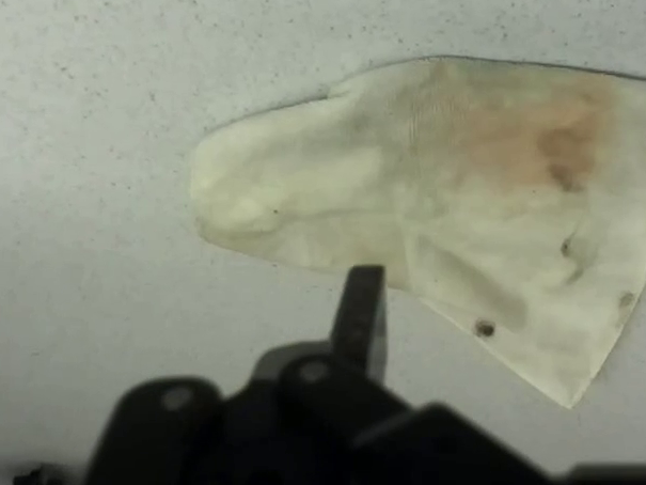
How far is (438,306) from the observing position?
53.4 centimetres

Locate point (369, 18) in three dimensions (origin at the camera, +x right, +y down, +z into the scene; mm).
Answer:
(24, -115, 395)

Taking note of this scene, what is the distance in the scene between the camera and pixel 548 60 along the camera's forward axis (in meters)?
0.390

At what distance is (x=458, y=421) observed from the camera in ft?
0.318

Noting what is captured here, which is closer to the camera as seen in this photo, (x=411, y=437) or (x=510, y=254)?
(x=411, y=437)

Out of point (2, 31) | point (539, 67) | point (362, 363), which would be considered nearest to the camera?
point (362, 363)

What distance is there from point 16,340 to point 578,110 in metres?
0.466

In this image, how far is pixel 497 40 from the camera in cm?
38.8

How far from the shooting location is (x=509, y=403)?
1.957 ft

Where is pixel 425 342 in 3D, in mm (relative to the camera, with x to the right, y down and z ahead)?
(75, 72, 566)

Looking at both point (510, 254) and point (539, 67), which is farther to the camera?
point (510, 254)

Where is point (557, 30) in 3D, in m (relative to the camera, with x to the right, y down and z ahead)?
(0.118, -0.107, 0.377)

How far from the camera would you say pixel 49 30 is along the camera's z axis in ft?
1.451

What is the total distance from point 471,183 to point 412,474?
37.8cm

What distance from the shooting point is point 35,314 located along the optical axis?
2.044 ft

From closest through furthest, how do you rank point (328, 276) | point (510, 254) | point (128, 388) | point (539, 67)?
point (539, 67) < point (510, 254) < point (328, 276) < point (128, 388)

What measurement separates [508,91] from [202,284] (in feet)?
0.869

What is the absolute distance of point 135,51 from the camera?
1.447ft

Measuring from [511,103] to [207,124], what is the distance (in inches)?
6.96

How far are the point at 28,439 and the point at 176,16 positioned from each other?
47.7 centimetres

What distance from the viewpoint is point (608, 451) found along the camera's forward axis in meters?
0.619

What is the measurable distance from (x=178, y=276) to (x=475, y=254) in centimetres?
20.8

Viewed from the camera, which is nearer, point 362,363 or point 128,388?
point 362,363
